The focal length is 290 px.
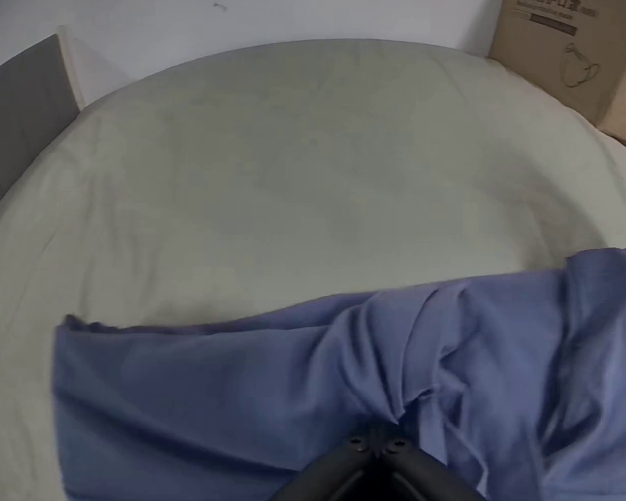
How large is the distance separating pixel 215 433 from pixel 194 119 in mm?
378

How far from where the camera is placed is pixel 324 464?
68mm

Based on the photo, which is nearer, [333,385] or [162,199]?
[333,385]

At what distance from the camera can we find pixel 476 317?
12.1 cm

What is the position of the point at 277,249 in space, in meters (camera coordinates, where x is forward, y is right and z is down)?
(0.181, -0.023, -0.001)

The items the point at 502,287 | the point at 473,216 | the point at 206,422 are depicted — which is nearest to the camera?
the point at 206,422

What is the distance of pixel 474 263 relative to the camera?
0.529 ft

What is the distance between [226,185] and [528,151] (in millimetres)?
327

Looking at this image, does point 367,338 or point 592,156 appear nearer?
point 367,338

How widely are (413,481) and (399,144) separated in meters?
0.269

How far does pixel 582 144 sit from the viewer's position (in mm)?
304

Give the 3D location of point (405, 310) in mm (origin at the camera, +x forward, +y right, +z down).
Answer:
(121, 41, 27)

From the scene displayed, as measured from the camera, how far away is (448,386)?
10.3 centimetres

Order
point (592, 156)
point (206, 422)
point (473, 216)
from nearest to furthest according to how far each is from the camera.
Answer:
1. point (206, 422)
2. point (473, 216)
3. point (592, 156)

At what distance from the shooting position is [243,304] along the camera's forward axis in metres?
0.157

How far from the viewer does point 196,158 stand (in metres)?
0.276

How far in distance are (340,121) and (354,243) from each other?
186mm

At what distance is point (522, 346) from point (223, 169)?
0.865 feet

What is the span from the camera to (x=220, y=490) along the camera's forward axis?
0.095 m

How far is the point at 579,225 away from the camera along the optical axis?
18.1cm

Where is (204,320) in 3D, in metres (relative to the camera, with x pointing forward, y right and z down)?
(0.152, -0.062, 0.036)

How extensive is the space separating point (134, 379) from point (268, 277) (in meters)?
0.094

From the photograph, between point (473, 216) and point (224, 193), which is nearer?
point (473, 216)
